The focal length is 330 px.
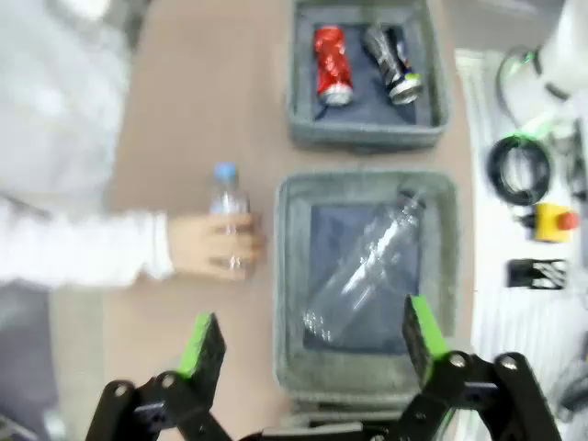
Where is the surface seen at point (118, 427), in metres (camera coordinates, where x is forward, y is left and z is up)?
(0.073, 0.050, -0.058)

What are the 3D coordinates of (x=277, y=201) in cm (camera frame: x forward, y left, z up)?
(39.4, 1.9, 2.8)

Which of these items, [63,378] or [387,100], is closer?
[387,100]

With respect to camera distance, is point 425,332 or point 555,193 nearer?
point 425,332

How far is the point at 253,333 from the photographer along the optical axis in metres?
0.473

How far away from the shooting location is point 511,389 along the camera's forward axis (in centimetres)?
7.4

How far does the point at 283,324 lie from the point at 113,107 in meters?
0.561

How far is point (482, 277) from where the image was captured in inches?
22.82

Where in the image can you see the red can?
(331, 64)

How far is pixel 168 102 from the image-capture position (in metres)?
0.532

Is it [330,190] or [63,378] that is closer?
[330,190]

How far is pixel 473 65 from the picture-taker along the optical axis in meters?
0.621

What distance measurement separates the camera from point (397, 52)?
0.445 metres

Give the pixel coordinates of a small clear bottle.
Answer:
[225,197]

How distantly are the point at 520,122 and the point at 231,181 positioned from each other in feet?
1.970

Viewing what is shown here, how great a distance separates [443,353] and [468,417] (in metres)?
0.643

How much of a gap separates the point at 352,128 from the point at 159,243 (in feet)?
0.953

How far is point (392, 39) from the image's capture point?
448 mm

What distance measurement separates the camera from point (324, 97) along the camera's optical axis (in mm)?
457
